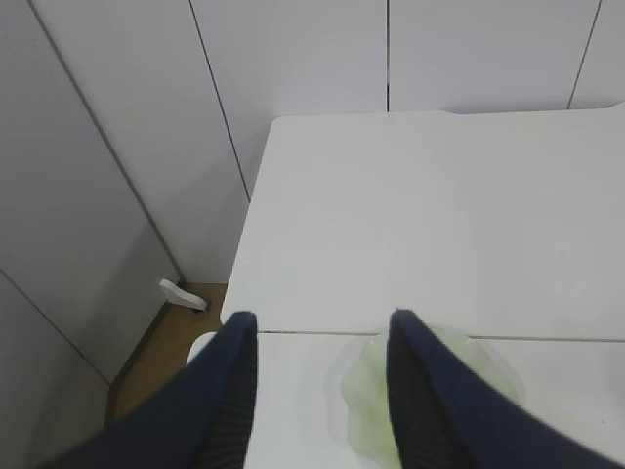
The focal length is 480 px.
The distance of the floor near (176, 332) from the spot at (5, 366) is about 0.6 meters.
Between the spot at (116, 279) and the floor near (176, 332), the one closer to the camera is the spot at (116, 279).
Seen from the camera, the spot at (107, 375) lies at a depth of 1.5 meters.
The spot at (85, 275) lies at roughly 1.3 meters from the camera.
The spot at (370, 287) appears at a camera distance of 0.8 meters.
Measured in 3D, the distance from the spot at (599, 143) to the spot at (116, 279) is 1.3 meters.
The range from the camera to the spot at (327, 22) is 1.0 meters.
The spot at (599, 143) has a depth from the camera of 1.0 meters.
